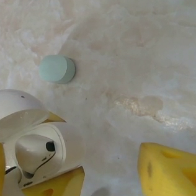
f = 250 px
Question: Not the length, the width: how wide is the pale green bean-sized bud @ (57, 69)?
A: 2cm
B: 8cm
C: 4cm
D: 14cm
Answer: C

